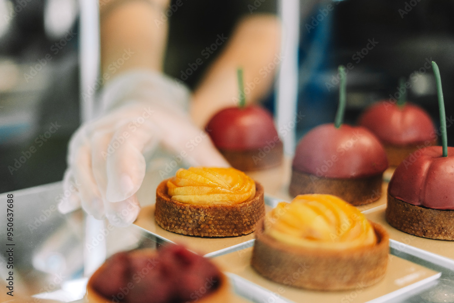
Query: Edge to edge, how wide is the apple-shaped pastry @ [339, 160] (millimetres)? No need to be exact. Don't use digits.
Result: Seventy-five millimetres.
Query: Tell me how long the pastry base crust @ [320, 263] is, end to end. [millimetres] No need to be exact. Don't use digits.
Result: Eighty millimetres.
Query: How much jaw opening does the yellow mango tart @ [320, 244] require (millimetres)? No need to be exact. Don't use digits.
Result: Seventy-nine millimetres.
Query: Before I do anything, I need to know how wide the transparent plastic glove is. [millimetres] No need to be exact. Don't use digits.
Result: One hundred eleven millimetres.
